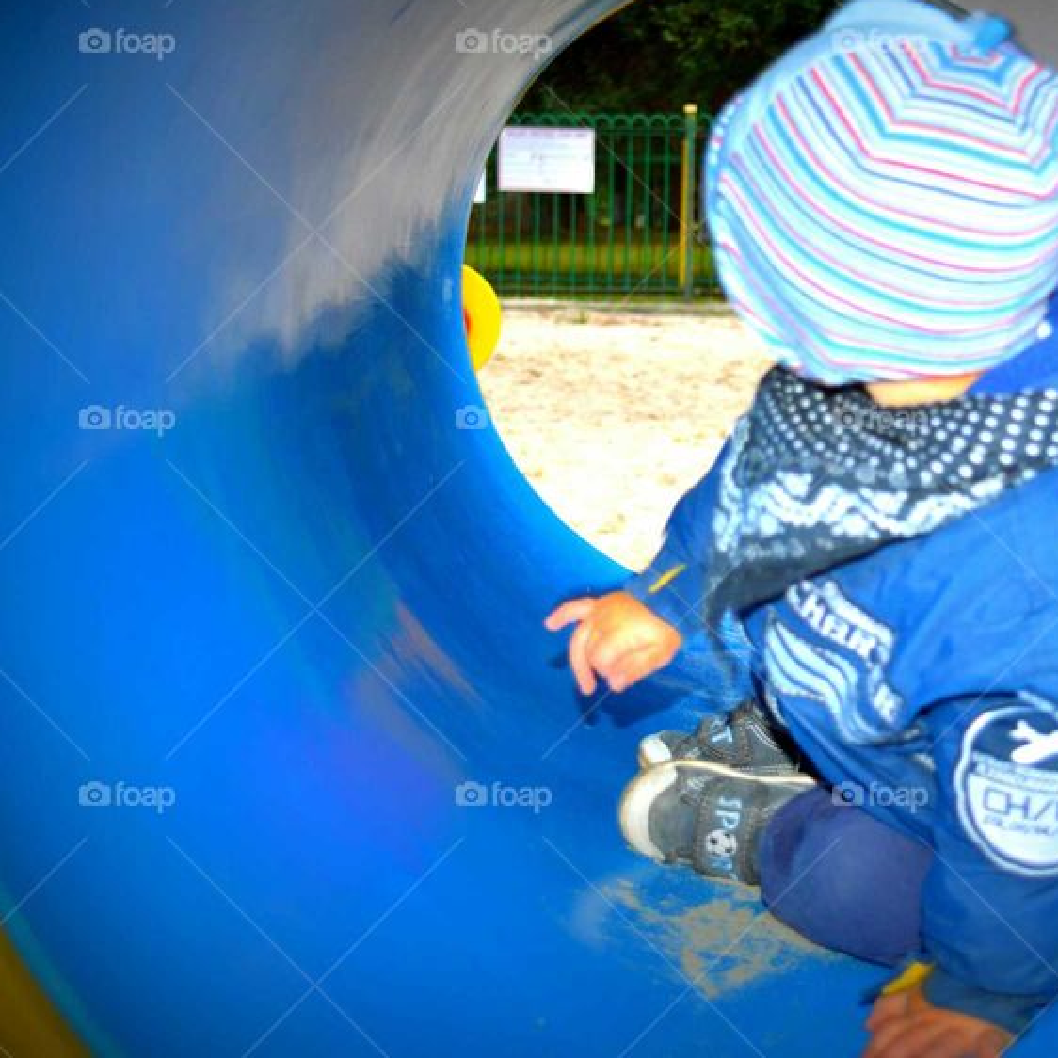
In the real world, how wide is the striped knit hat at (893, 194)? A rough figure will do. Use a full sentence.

Measured across, the striped knit hat at (893, 194) comes to 17 centimeters.

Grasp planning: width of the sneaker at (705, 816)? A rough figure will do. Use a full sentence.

To fit around the sneaker at (705, 816), the fingers should spread 7 centimeters.

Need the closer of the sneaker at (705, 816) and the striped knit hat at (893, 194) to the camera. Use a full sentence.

In this photo, of the sneaker at (705, 816) and the striped knit hat at (893, 194), the one closer to the camera is the striped knit hat.

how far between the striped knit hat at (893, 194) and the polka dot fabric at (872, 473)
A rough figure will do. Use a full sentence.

The actual distance between the striped knit hat at (893, 194) and the polka dot fabric at (872, 473) is close to 16 centimeters.

